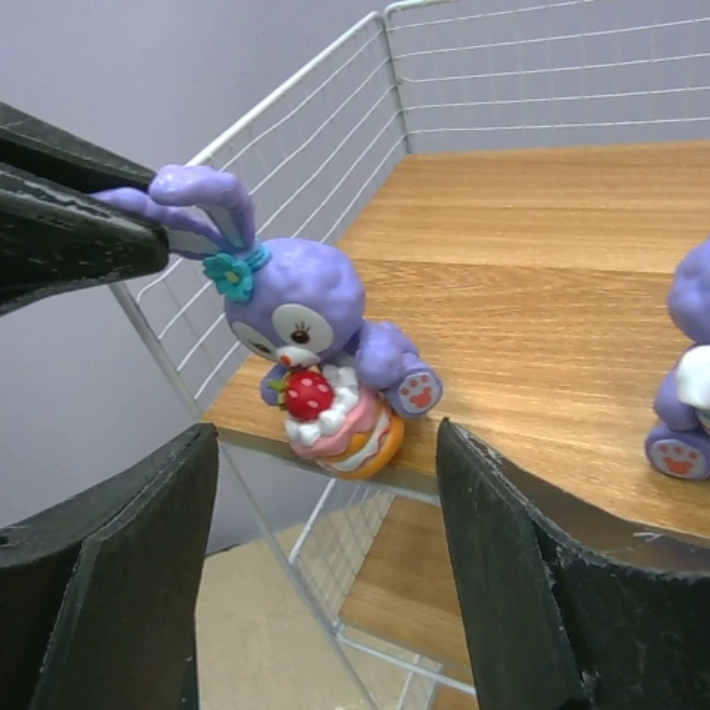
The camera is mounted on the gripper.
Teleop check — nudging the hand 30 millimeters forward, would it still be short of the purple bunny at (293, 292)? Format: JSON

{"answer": false}

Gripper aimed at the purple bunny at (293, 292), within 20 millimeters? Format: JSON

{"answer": false}

